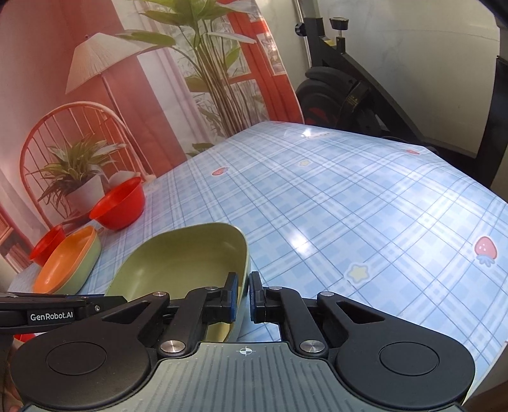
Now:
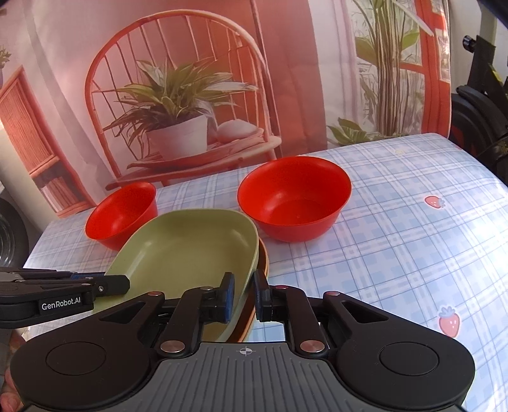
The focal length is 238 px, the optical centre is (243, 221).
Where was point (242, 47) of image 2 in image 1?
[107, 119]
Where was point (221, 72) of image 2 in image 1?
[99, 141]
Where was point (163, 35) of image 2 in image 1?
[59, 125]
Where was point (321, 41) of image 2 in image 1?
[159, 93]
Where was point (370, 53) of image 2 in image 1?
[200, 84]
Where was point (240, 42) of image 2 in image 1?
[105, 116]
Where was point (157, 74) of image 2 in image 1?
[61, 153]
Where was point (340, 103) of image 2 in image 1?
[189, 132]
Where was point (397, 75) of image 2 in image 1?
[230, 90]
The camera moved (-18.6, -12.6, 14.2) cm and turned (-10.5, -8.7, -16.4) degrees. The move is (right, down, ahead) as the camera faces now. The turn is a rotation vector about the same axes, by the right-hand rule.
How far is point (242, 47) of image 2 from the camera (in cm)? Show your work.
Same point in image 1: (107, 119)
Lens distortion: too large to triangulate
Estimated depth ≈ 36.5 cm
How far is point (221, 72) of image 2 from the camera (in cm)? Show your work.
Same point in image 1: (99, 141)
Lens distortion: too large to triangulate
Estimated depth ≈ 40.0 cm
